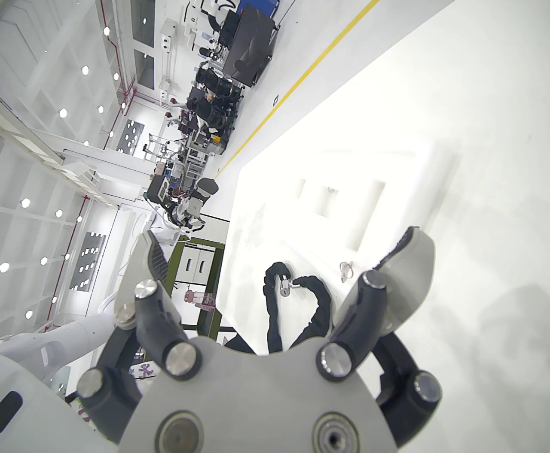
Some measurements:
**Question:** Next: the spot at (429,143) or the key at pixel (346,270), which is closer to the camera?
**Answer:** spot at (429,143)

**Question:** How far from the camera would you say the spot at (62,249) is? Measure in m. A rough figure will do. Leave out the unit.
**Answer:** 5.7

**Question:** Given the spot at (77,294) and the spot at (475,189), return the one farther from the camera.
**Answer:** spot at (77,294)

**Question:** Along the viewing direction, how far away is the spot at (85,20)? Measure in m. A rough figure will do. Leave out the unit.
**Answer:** 3.9

